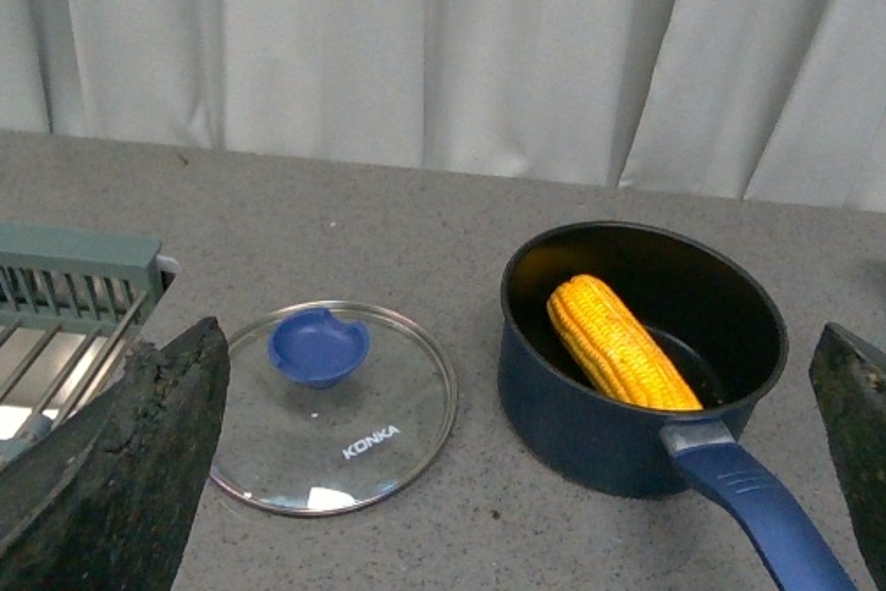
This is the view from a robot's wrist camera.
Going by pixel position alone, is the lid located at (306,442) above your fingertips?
No.
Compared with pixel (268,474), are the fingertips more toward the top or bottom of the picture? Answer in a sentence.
The fingertips are nearer the top of the picture than pixel (268,474).
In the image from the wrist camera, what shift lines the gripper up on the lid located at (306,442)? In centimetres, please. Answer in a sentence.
Lining up the fingers on the lid located at (306,442) means moving them 9.7 centimetres left and 26.8 centimetres down.
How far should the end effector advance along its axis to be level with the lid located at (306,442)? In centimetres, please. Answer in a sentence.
The gripper's remaining advance to be level with the lid located at (306,442) is 22.4 centimetres.
